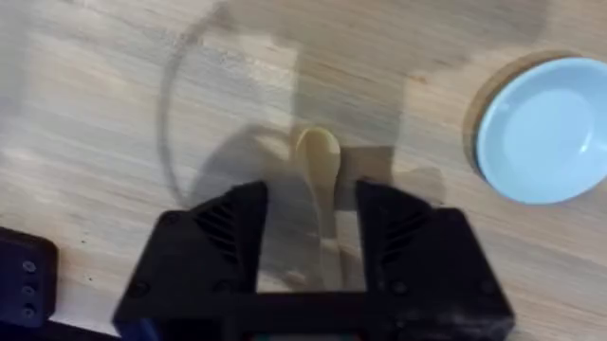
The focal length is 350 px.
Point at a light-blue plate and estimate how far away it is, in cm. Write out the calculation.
Location: (544, 128)
Edges: (534, 53), (534, 204)
Size in the image = 204 - 53 = 151 px
True size ≈ 8.3 cm
Distance from the camera = focal length · true size / size in the image = 350 · 8.3 / 151 = 19.2 cm
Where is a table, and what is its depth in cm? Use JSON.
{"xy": [85, 133], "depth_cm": 19.7}
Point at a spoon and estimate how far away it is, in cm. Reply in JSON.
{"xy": [319, 170], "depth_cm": 19.9}
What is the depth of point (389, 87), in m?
0.186
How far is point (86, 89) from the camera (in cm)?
18.8
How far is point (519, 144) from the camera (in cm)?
19.0
